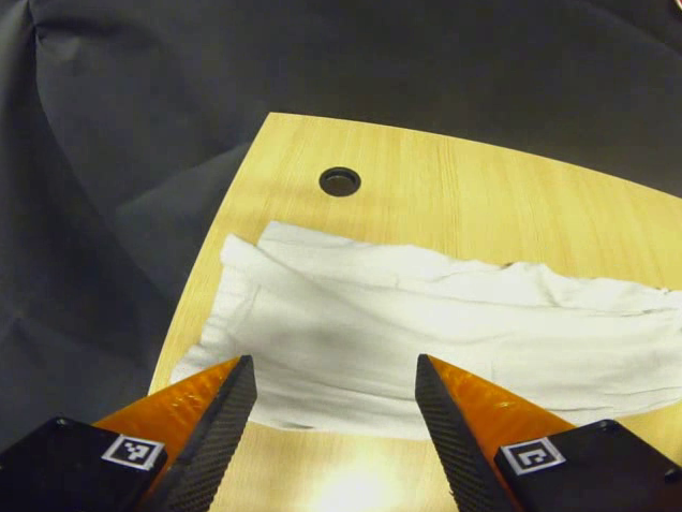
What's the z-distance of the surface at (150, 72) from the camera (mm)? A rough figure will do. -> about 334 millimetres
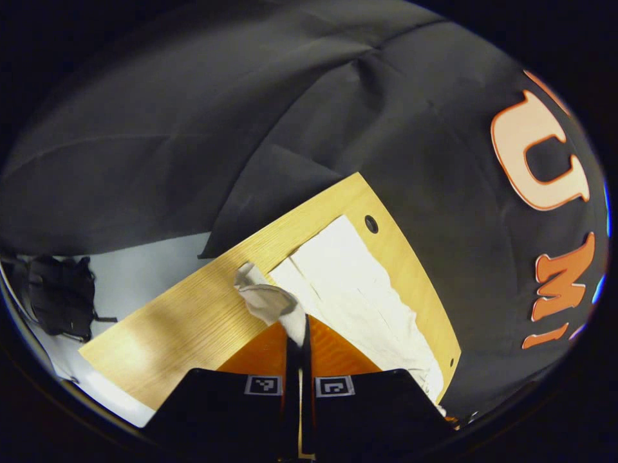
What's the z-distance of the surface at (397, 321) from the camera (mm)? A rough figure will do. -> about 451 millimetres
